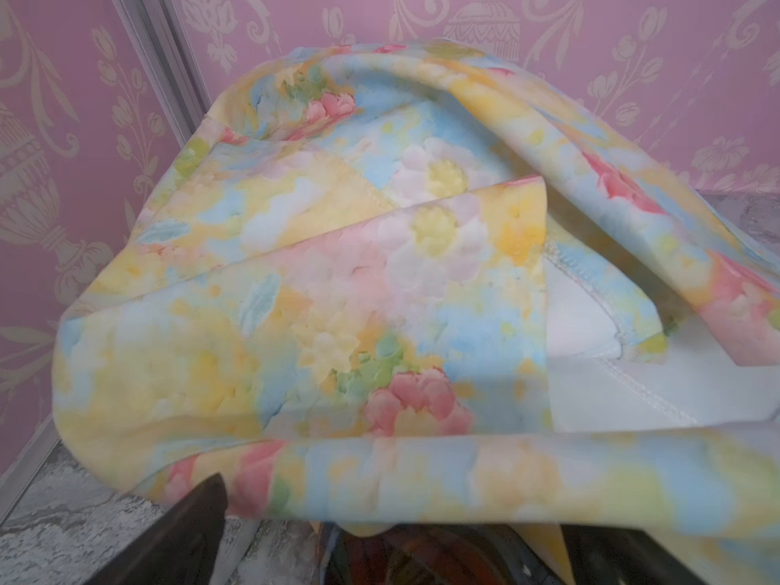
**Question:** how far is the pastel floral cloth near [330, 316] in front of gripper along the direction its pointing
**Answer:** about 68 mm

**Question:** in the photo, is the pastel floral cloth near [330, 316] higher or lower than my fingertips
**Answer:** higher

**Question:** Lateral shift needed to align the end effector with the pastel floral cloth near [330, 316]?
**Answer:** 25 mm to the left

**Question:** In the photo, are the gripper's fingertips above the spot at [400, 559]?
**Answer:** yes

